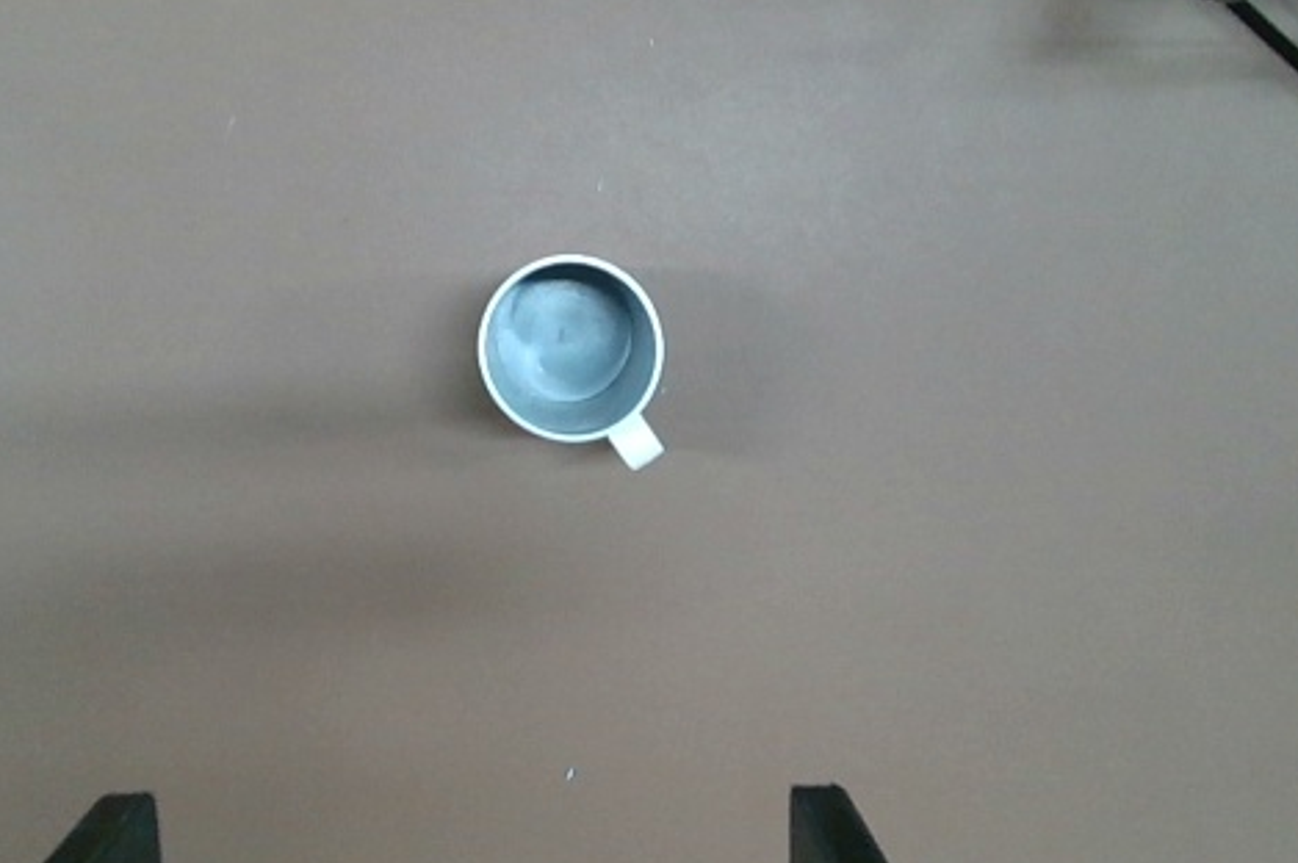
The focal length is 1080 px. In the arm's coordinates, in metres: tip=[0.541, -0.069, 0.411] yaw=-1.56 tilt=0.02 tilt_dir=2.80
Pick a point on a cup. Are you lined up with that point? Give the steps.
Cup: at (571, 327)
Where the gripper would land: (526, 425)
Error right in the image ≈ 0.024 m
Error up in the image ≈ 0.053 m
Image right, in the arm's axes = (cos(yaw), sin(yaw)) = (cos(-1.56), sin(-1.56)) = (0.011, -1.000)
Image up, in the arm's axes = (-sin(yaw), cos(yaw)) = (1.000, 0.011)
Move = error right × image right + error up × image up = 0.024 × (0.011, -1.000) + 0.053 × (1.000, 0.011) = (0.053, -0.023) m
Target = tip + move = (0.541, -0.069) + (0.053, -0.023) = (0.594, -0.092) m
Distance to move = √(0.053² + (-0.023)²) = 0.058 m
Lined up (within 0.02 m)? 0.058 ≥ 0.02, so no
